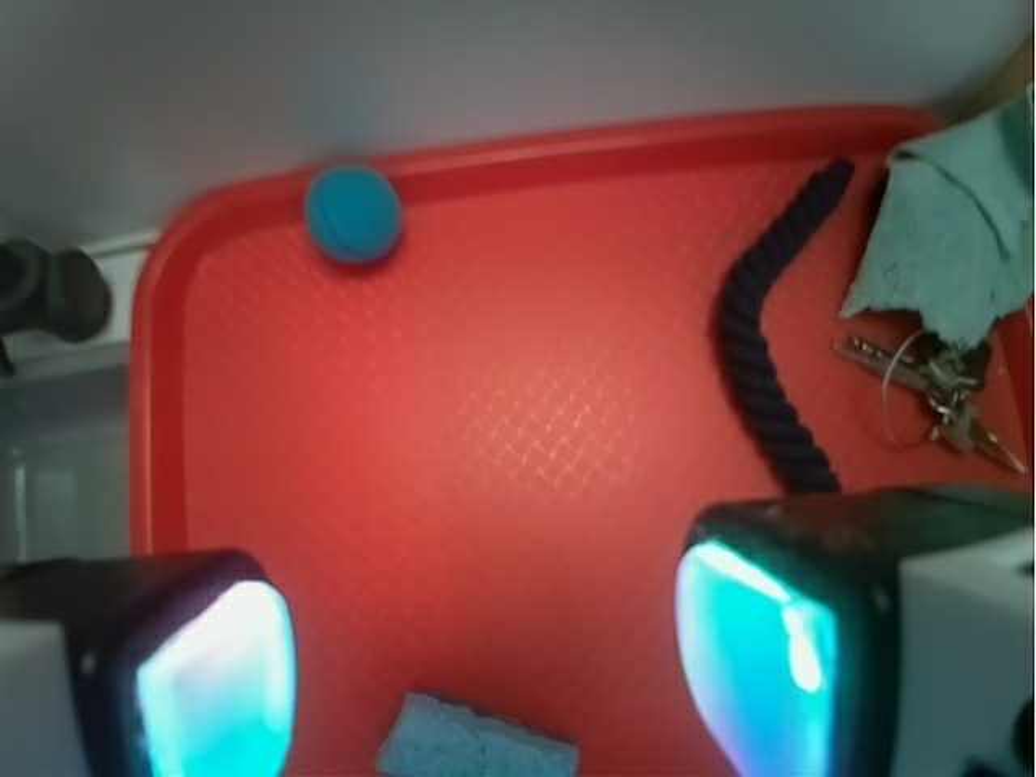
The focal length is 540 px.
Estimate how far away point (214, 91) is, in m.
0.20
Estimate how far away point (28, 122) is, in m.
0.19
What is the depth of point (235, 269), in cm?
25.1
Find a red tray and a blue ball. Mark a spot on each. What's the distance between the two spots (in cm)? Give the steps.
Red tray: pixel (465, 441), depth ≈ 23.1 cm
Blue ball: pixel (353, 211), depth ≈ 22.1 cm
Difference in the image plane ≈ 10.7 cm
Depth difference = 23.1 - 22.1 = 1.0 cm
Total distance = √(difference in the image plane² + depth difference²) = √(10.7² + 1.0²) = 10.7 cm
